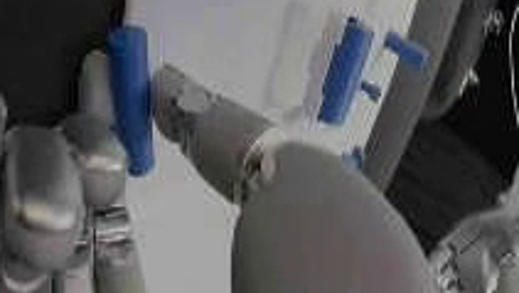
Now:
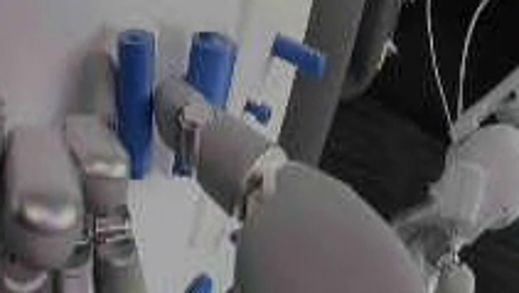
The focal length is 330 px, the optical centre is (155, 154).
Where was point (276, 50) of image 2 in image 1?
[388, 42]
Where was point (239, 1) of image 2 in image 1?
out of view
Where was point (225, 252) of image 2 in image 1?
hidden
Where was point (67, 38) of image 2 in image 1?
out of view
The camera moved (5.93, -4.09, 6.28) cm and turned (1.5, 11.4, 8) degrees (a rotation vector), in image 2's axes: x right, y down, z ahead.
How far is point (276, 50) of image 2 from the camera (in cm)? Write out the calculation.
In image 1: (388, 42)
Lens distortion: too large to triangulate
Depth by eye ≈ 23.4 cm
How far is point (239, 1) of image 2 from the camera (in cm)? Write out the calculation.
In image 1: out of view, so can't triangulate
Depth by eye ≈ 18.8 cm
